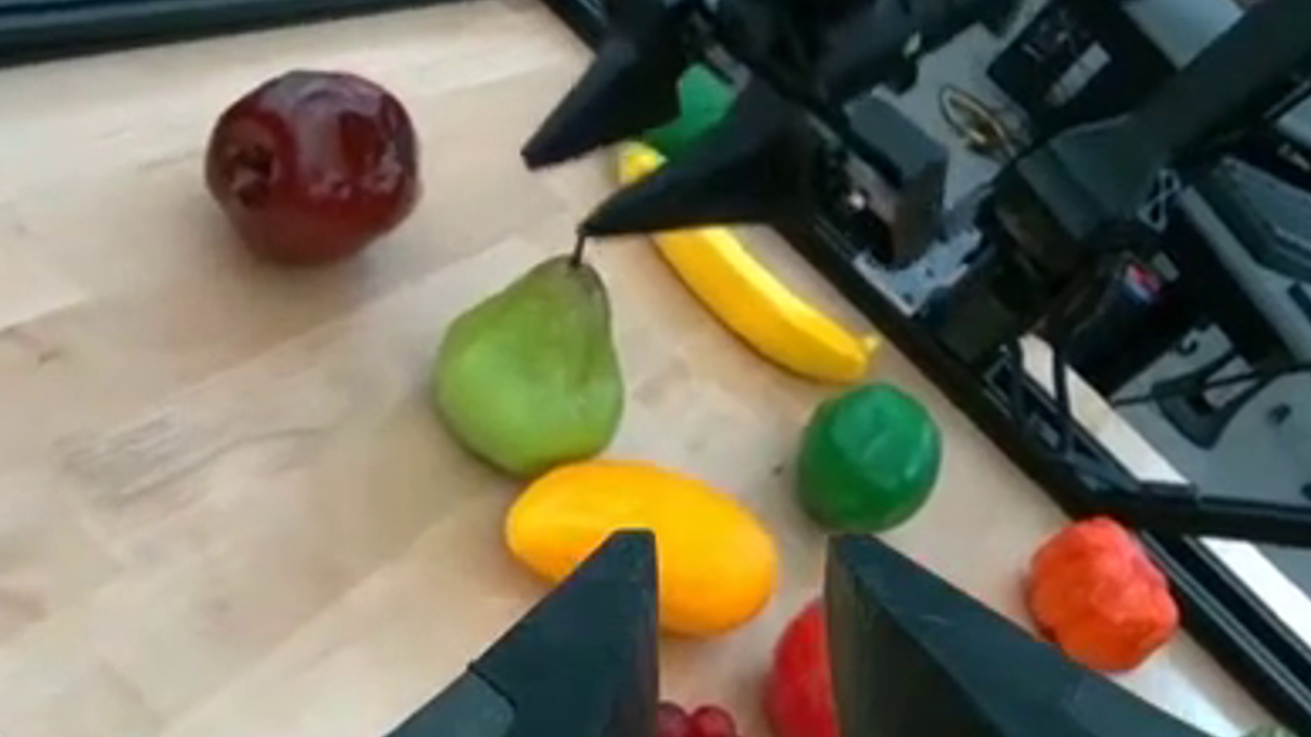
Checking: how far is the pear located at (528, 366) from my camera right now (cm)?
41
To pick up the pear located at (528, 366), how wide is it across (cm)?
7
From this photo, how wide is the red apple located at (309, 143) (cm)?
8
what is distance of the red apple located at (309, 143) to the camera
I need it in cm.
41
